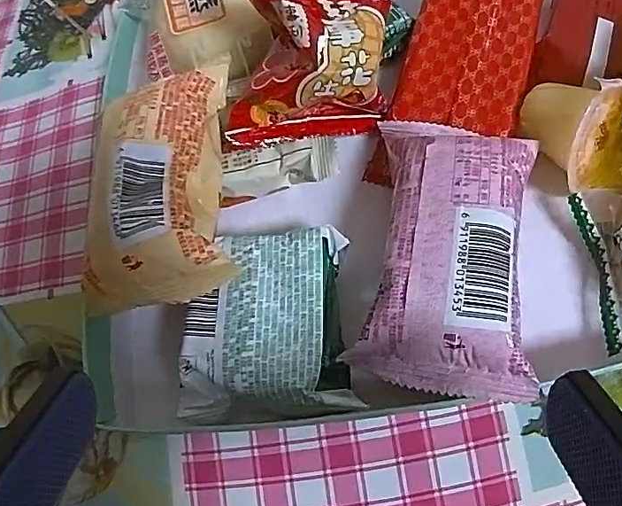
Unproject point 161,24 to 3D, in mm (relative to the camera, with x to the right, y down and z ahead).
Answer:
(-68, -102, 225)

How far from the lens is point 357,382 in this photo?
7.61 inches

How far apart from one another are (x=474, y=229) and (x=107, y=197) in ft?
0.402

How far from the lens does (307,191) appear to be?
0.232m

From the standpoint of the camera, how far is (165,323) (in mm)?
220

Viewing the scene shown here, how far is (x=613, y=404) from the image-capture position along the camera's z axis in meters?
0.086

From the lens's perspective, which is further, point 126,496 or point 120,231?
point 126,496

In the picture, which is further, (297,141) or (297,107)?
(297,141)

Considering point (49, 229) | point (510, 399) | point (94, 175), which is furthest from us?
point (49, 229)

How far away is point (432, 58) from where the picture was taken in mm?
222

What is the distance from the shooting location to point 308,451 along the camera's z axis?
19.6cm

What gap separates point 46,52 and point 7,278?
15.3 centimetres

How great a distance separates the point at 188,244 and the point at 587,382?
0.122 meters

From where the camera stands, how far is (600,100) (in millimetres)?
178

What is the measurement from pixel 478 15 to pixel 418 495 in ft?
0.657

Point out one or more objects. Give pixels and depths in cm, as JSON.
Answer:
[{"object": "beige barcoded pack", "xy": [157, 190], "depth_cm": 17.7}, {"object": "red pack", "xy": [334, 58], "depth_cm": 17.9}, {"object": "orange-red wafer", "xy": [472, 49], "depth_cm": 21.8}, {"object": "green-white pack", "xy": [272, 323], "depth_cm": 18.6}, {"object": "pink pack", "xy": [449, 261], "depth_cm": 16.7}]

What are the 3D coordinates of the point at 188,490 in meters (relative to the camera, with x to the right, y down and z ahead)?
(-0.048, 0.094, 0.196)

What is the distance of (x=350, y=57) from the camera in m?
0.181
